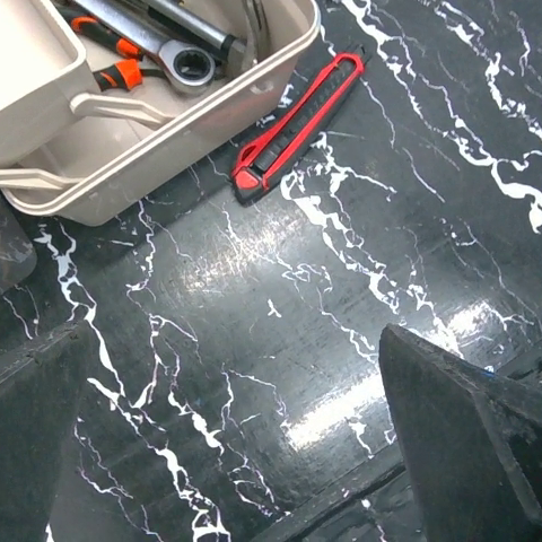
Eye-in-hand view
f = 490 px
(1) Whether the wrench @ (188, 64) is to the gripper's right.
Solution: no
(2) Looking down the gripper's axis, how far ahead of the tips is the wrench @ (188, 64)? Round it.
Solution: Estimated 0.29m.
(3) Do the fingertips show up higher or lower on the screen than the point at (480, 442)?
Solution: In the photo, the fingertips appear higher than the point at (480, 442).
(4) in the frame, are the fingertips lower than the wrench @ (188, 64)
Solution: Yes.
